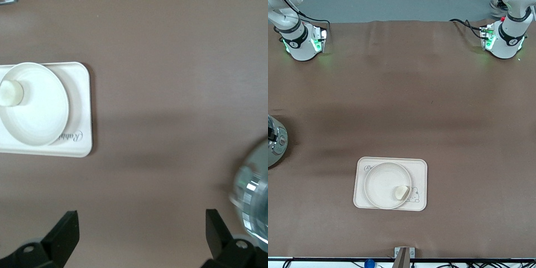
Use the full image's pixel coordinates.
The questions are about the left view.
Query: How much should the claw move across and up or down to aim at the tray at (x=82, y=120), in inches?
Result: Left: 6.3 in, up: 2.1 in
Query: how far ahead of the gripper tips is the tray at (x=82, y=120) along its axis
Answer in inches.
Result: ~13.9 in
